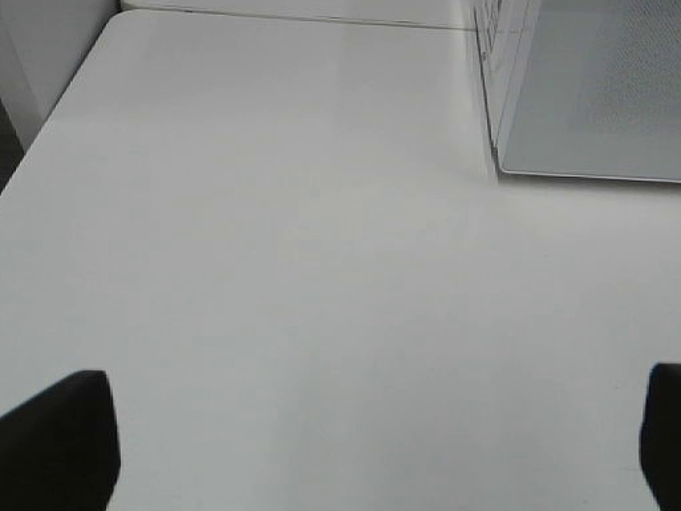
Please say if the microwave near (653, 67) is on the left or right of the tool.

right

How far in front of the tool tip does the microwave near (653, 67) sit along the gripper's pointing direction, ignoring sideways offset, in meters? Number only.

0.368

